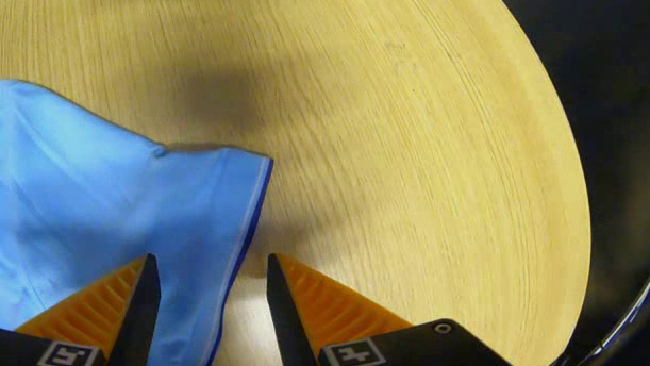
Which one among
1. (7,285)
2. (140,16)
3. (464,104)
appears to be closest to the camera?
(7,285)

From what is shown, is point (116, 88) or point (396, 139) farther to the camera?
point (396, 139)

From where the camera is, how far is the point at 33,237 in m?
0.119

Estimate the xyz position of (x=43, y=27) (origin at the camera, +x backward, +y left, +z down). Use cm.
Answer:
(-12.3, 15.5, -9.7)

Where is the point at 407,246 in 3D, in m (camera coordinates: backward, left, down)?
(-0.181, -0.047, 0.039)

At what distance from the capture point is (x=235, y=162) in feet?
0.507

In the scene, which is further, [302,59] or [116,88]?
[302,59]

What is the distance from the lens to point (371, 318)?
0.106 metres

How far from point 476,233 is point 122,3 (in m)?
0.261

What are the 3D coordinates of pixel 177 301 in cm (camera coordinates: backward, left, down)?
(-14.1, 6.3, 6.6)

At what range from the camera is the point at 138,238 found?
138mm

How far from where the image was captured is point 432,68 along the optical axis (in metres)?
0.198

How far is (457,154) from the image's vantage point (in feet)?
0.646

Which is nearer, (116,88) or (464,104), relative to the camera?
(116,88)

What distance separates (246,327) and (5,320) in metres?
0.125

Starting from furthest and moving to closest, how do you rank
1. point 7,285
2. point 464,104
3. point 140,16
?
point 464,104
point 140,16
point 7,285

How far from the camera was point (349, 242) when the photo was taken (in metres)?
0.170

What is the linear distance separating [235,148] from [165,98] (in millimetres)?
45

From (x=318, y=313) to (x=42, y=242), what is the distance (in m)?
0.131

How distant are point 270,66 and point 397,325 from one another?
146 millimetres

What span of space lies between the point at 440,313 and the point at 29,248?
0.745 feet

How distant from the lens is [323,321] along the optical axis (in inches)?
4.03

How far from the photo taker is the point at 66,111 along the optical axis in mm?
128
